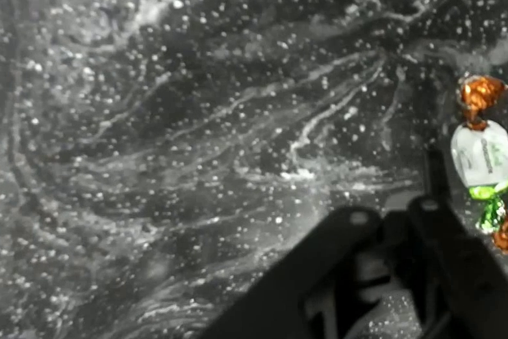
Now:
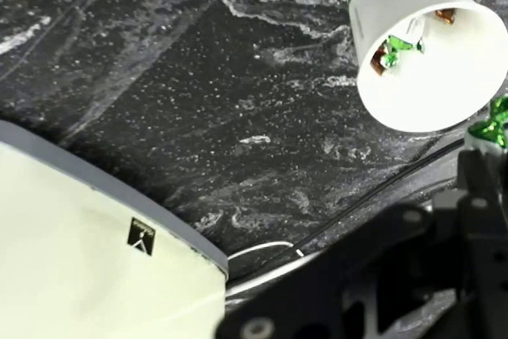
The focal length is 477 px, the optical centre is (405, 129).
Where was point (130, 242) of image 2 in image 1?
out of view
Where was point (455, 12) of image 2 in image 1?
out of view
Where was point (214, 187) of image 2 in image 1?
out of view
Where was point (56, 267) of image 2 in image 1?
out of view
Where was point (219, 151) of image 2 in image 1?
out of view
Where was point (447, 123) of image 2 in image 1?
out of view
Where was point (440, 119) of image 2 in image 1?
out of view
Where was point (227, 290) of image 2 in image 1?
out of view
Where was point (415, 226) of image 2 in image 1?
on the gripper
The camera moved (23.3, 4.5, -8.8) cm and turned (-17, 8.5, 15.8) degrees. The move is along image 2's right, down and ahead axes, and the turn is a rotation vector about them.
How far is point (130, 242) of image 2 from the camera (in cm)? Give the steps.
Match in image 1: out of view, so can't triangulate
Estimated depth ≈ 36.4 cm
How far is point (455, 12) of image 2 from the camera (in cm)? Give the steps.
Match in image 1: out of view, so can't triangulate
Estimated depth ≈ 31.0 cm
